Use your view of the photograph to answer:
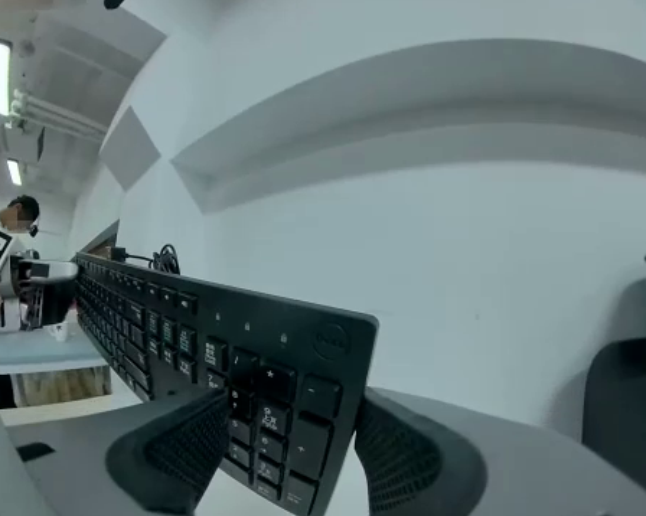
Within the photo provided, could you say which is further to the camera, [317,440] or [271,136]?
[271,136]

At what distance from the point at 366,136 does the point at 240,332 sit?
0.511 metres

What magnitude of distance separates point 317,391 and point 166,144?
81.4cm

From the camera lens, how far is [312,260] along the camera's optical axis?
478 millimetres

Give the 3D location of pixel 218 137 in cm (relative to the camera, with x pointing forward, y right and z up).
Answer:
(50.9, -26.9, 32.9)

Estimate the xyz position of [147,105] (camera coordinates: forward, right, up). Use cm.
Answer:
(49.3, -53.2, 50.5)

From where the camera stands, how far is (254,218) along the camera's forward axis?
1.887 feet

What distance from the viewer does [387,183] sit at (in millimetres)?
435

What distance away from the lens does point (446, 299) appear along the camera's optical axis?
35.3 cm

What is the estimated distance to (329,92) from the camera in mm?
399

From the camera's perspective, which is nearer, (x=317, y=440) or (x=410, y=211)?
(x=317, y=440)

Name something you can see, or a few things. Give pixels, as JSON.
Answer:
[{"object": "keyboard", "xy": [166, 319]}]

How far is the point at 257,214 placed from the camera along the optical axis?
0.573 metres

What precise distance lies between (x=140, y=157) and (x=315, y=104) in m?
0.618

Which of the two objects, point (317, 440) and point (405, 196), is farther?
point (405, 196)

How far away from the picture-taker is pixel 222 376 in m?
0.086

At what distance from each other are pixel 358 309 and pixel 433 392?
0.678 ft

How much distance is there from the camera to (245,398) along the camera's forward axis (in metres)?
0.082
